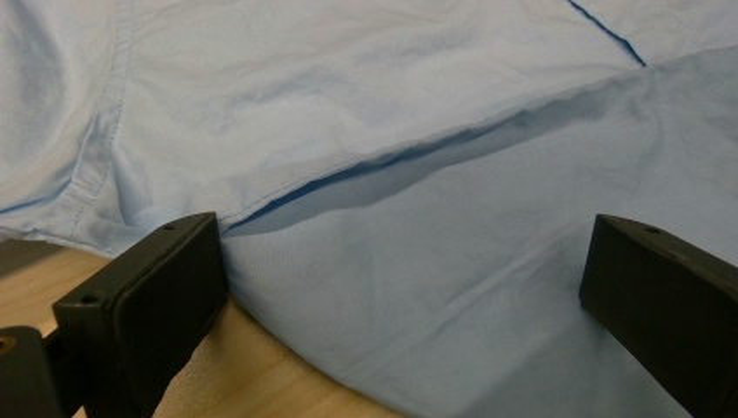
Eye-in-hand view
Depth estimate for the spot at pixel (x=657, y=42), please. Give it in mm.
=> 136 millimeters from the camera.
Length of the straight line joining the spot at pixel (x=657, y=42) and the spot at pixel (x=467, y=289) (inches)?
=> They're about 4.9 inches apart.
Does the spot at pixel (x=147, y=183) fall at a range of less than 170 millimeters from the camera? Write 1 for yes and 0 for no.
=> 1
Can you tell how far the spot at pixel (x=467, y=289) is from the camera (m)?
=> The camera is 0.087 meters from the spot at pixel (x=467, y=289).
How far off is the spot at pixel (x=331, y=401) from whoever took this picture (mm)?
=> The depth is 78 millimeters.
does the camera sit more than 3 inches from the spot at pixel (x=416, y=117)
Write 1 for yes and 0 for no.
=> 1
